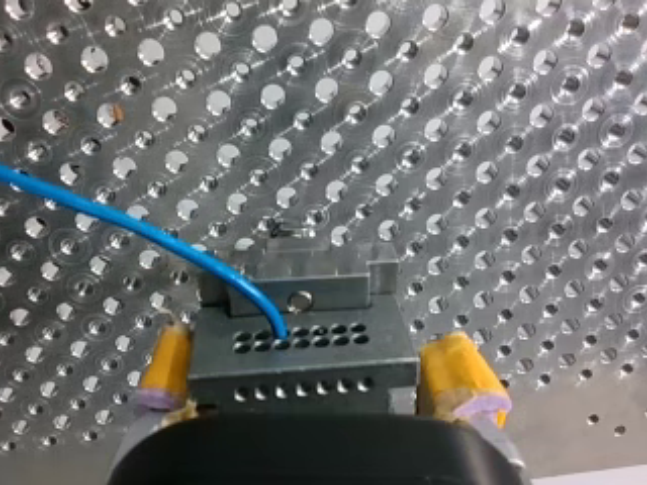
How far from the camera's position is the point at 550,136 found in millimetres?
241

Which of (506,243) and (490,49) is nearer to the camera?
(490,49)

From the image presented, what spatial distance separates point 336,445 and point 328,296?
51 millimetres

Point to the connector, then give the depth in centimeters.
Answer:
(300,350), 11.9 centimeters

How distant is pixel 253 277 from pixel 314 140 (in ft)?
0.397

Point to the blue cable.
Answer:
[81,207]

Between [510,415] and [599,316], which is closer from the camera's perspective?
[599,316]

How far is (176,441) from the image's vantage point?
7.9cm

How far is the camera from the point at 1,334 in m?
0.263

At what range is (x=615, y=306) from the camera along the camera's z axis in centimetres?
28.0

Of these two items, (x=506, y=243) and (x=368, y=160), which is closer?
(x=368, y=160)

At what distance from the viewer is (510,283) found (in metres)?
0.270

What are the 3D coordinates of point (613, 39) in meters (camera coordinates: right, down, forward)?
(0.105, -0.074, 0.227)

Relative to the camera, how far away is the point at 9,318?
259mm

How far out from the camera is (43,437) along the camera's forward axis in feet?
0.950

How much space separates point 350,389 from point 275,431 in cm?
4.1

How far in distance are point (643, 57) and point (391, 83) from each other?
94 millimetres

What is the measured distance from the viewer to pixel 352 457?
76 millimetres

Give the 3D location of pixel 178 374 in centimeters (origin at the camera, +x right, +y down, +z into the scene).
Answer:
(-3.0, 2.7, 12.4)
